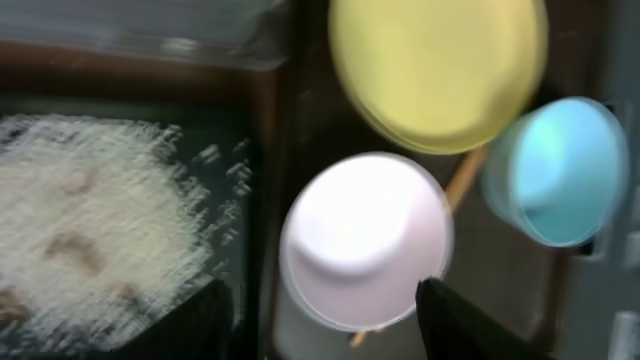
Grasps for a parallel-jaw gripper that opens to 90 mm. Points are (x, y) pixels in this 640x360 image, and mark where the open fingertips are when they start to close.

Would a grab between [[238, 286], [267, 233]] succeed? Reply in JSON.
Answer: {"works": false, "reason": "misses"}

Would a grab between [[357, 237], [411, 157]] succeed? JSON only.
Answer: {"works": true}

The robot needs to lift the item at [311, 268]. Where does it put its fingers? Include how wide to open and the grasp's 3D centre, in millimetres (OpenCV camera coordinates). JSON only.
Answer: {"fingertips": [[369, 221], [408, 160]], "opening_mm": 57, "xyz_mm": [51, 8, 251]}

